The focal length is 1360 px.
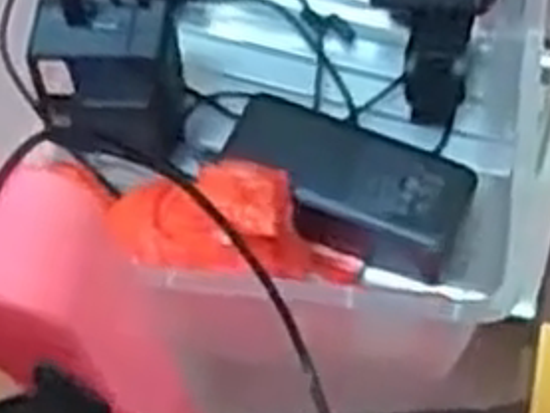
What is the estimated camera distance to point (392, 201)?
0.706 meters

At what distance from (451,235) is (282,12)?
0.653 feet

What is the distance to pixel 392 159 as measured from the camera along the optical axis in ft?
2.342

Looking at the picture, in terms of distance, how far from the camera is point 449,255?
0.704 m

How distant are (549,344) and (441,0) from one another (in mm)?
432

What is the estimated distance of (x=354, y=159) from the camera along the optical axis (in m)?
0.714

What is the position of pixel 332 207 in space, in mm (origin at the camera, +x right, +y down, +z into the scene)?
(30, 0, 707)

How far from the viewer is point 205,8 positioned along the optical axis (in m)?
0.840

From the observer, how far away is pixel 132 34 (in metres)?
0.739

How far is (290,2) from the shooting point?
2.711ft

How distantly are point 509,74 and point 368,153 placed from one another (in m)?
0.150

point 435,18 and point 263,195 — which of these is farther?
point 435,18

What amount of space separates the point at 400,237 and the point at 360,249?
0.071 feet

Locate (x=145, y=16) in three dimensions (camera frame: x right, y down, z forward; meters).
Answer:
(-0.069, -0.102, 0.744)

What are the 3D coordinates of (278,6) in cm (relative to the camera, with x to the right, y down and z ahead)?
(0.3, -12.1, 82.8)

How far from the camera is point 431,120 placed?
785 millimetres

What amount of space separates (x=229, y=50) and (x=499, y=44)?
6.45 inches

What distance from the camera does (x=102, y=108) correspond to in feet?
2.414

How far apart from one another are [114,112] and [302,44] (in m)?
0.139
